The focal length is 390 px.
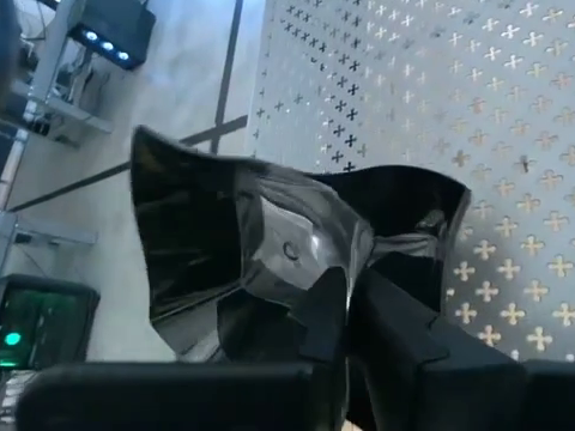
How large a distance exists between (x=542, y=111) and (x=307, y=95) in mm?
244

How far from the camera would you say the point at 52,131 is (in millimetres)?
3508

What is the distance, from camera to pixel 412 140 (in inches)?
13.10

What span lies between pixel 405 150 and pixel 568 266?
155 mm

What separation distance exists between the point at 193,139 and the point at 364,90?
2056 mm

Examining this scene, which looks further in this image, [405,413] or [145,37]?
[145,37]

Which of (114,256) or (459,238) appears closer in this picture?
(459,238)

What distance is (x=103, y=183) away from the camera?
2.988m

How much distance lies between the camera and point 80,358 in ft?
7.920

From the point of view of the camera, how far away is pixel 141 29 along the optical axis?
125.82 inches

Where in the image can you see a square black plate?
(288, 250)

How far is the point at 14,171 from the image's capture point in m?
4.229

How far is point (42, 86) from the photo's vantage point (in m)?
2.840

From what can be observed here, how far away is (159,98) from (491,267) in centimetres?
286.8

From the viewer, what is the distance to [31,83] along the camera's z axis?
9.355 ft

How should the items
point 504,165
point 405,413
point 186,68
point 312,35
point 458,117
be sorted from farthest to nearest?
point 186,68
point 312,35
point 458,117
point 504,165
point 405,413

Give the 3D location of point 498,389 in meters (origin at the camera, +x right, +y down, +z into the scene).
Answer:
(0.021, 0.017, 0.037)

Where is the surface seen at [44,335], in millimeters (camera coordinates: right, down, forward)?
(-1387, 691, 2304)
